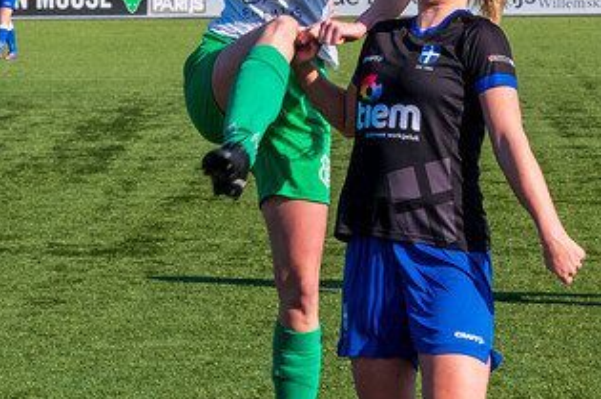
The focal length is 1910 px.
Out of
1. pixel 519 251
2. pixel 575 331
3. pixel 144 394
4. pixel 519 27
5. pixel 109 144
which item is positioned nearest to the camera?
pixel 144 394

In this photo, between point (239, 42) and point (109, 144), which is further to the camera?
point (109, 144)

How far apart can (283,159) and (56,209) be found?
26.8ft

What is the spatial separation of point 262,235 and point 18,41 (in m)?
20.8

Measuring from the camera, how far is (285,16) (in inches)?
211

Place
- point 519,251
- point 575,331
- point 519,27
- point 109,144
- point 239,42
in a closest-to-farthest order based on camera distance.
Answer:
point 239,42
point 575,331
point 519,251
point 109,144
point 519,27

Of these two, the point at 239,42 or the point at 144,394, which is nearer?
the point at 239,42

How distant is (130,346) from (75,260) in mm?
2648

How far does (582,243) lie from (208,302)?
3.03m

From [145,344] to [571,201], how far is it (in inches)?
222

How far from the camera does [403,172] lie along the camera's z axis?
4.86 m

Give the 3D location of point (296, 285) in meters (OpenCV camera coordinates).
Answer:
(-0.01, 0.25, 5.68)

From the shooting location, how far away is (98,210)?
13.5 m

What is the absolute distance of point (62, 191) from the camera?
47.5 feet

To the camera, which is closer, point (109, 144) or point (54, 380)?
point (54, 380)

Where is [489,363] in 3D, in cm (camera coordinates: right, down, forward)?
(48, 42, 487)

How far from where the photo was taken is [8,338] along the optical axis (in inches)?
357

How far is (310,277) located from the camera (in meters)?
5.71

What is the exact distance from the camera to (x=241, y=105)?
5035 millimetres

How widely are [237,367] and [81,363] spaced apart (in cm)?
71

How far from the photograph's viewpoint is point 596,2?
39764 mm

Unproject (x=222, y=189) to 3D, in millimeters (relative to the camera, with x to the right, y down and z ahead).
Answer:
(-197, -24, 4805)

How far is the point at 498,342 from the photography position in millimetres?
8974
